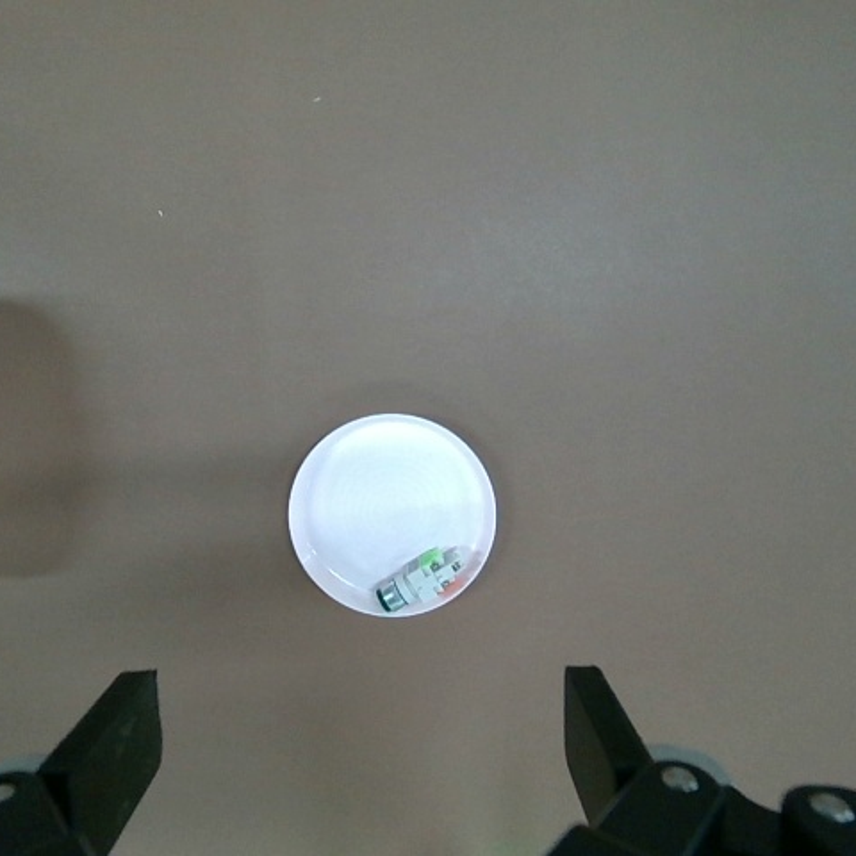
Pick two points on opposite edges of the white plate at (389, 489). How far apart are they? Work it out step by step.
True size ≈ 18.4 cm
Opposite edges: (289, 515), (494, 515)
Size in the image = 494 - 289 = 205 px
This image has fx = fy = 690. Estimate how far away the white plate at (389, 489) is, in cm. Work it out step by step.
Distance = focal length · true size / size in the image = 690 · 18.4 / 205 = 61.9 cm
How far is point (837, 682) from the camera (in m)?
0.642
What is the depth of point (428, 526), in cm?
62.9
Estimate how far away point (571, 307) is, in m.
0.606
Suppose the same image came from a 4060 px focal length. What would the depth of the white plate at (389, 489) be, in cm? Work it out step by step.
Distance = focal length · true size / size in the image = 4060 · 18.4 / 205 = 364.4 cm
